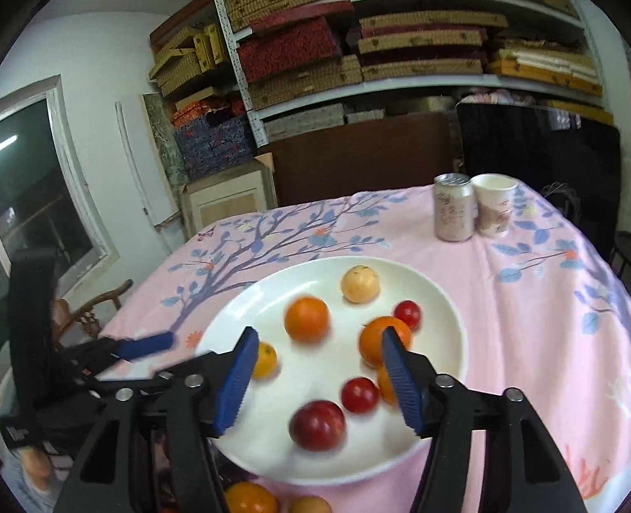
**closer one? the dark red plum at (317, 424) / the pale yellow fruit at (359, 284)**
the dark red plum

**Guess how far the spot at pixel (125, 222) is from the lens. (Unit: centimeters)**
109.0 centimeters

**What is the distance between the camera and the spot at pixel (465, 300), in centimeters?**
24.3 centimeters

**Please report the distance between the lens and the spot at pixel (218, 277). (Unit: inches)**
16.8 inches

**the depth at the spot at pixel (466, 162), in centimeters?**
82.1 centimeters

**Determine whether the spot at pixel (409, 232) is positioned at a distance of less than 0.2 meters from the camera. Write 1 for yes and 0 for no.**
0

